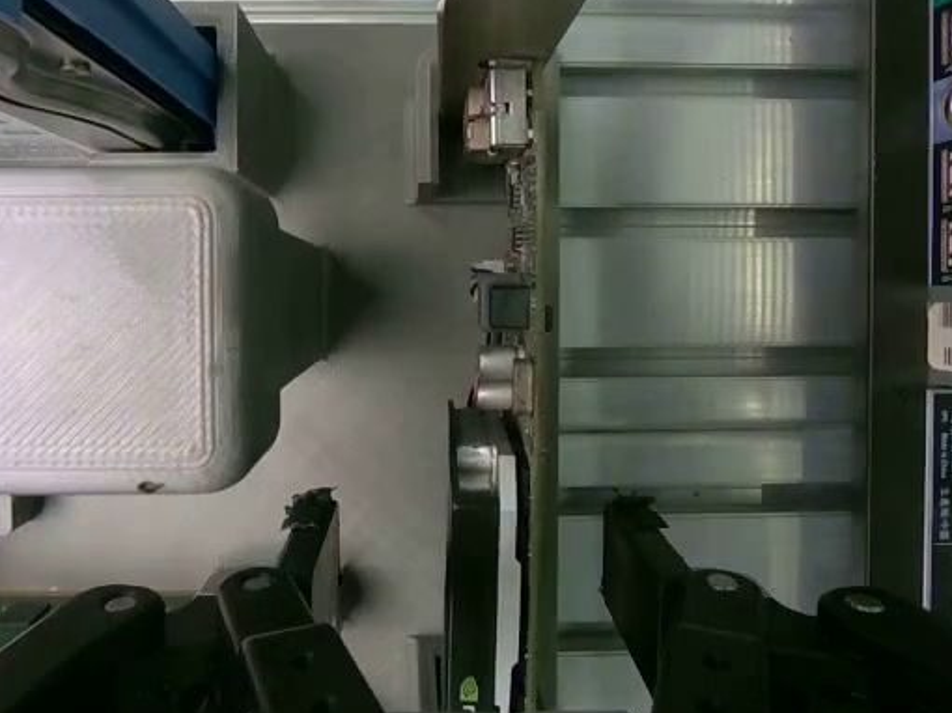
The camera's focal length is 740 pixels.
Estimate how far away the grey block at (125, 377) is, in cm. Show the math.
Actual span ≈ 2.8 cm
Edge pixels: (125, 167), (125, 491)
Span in the image = 491 - 167 = 324 px
Distance = focal length · actual span / span in the image = 740 · 2.8 / 324 = 6.4 cm
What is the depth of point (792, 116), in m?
0.21
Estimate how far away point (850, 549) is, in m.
0.21
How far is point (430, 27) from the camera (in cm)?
20.2
